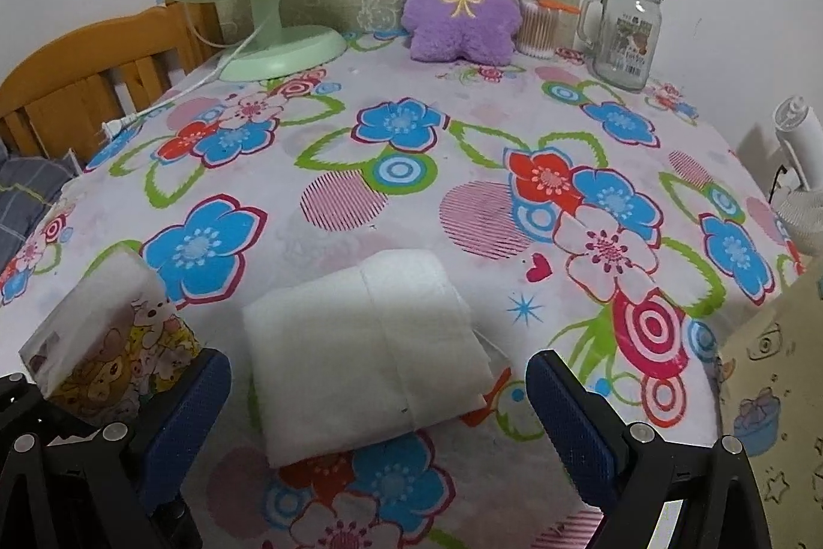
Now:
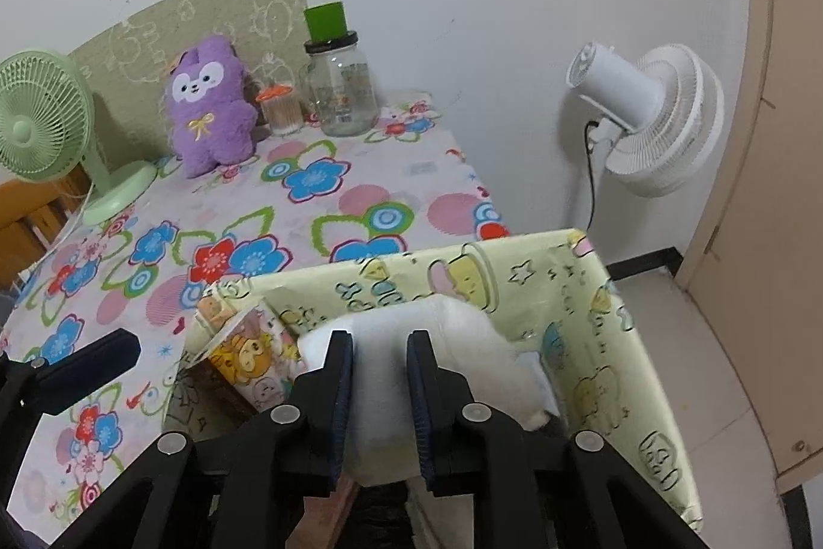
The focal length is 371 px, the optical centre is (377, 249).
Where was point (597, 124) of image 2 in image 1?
[785, 171]
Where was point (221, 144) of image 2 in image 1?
[483, 33]
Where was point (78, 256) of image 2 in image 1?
[222, 113]
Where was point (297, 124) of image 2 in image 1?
[551, 52]
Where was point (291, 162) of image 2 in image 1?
[576, 91]
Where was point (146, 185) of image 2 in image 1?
[336, 53]
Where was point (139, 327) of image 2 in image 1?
[439, 252]
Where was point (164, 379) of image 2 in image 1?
hidden
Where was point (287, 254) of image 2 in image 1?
[653, 205]
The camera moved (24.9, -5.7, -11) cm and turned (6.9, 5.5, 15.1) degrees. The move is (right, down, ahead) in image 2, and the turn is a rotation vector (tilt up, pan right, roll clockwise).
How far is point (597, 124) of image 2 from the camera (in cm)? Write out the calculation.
Same point in image 1: (785, 171)
Lens distortion: too large to triangulate
Depth by eye ≈ 51.8 cm
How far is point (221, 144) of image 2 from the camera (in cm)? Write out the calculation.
Same point in image 1: (483, 33)
Lens distortion: too large to triangulate
Depth by eye ≈ 48.7 cm
